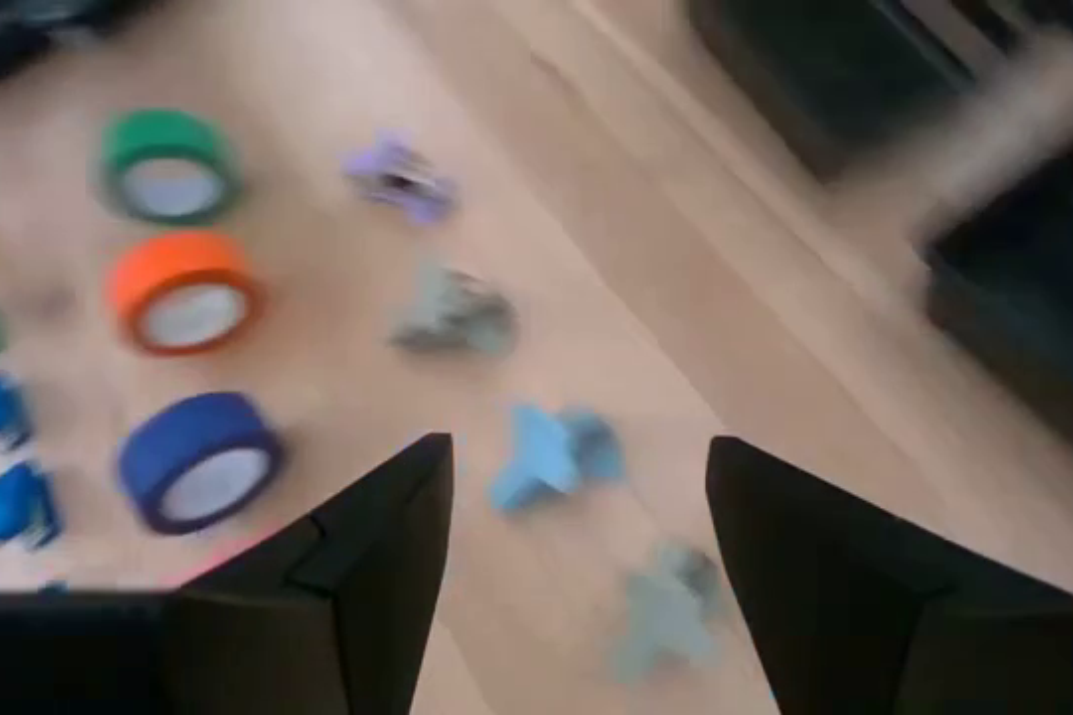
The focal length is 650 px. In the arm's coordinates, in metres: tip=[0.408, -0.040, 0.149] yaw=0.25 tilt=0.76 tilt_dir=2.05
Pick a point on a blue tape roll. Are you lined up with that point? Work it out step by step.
Blue tape roll: at (201, 457)
Where the gripper would land if it went straight down: (638, 552)
Gap right in the picture: about -0.158 m
Gap up in the picture: about 0.031 m
Picture right, in the arm's axes = (cos(yaw), sin(yaw)) = (cos(0.25), sin(0.25)) = (0.969, 0.247)
Picture up, in the arm's axes = (-sin(yaw), cos(yaw)) = (-0.247, 0.969)
Move = gap right * picture right + gap up * picture up = -0.158 * (0.969, 0.247) + 0.031 * (-0.247, 0.969) = (-0.161, -0.009) m
Target = tip + move = (0.408, -0.040) + (-0.161, -0.009) = (0.247, -0.049) m
Length of the move = sqrt((-0.161)^2 + (-0.009)^2) = 0.161 m
Lined up (within 0.02 m)? 0.161 >= 0.02, so no
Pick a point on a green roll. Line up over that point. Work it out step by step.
Green roll: at (169, 177)
Where the gripper would land if it went straight down: (638, 552)
Gap right in the picture: about -0.229 m
Gap up in the picture: about 0.187 m
Picture right, in the arm's axes = (cos(yaw), sin(yaw)) = (cos(0.25), sin(0.25)) = (0.969, 0.247)
Picture up, in the arm's axes = (-sin(yaw), cos(yaw)) = (-0.247, 0.969)
Move = gap right * picture right + gap up * picture up = -0.229 * (0.969, 0.247) + 0.187 * (-0.247, 0.969) = (-0.268, 0.125) m
Target = tip + move = (0.408, -0.040) + (-0.268, 0.125) = (0.140, 0.085) m
Length of the move = sqrt((-0.268)^2 + 0.125^2) = 0.296 m
Already lined up (within 0.02 m)? 0.296 >= 0.02, so no
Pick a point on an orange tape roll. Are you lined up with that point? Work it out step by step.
Orange tape roll: at (183, 288)
Where the gripper would land if it went straight down: (638, 552)
Gap right in the picture: about -0.187 m
Gap up in the picture: about 0.108 m
Picture right, in the arm's axes = (cos(yaw), sin(yaw)) = (cos(0.25), sin(0.25)) = (0.969, 0.247)
Picture up, in the arm's axes = (-sin(yaw), cos(yaw)) = (-0.247, 0.969)
Move = gap right * picture right + gap up * picture up = -0.187 * (0.969, 0.247) + 0.108 * (-0.247, 0.969) = (-0.208, 0.058) m
Target = tip + move = (0.408, -0.040) + (-0.208, 0.058) = (0.200, 0.018) m
Length of the move = sqrt((-0.208)^2 + 0.058^2) = 0.216 m
Lined up (within 0.02 m)? 0.216 >= 0.02, so no
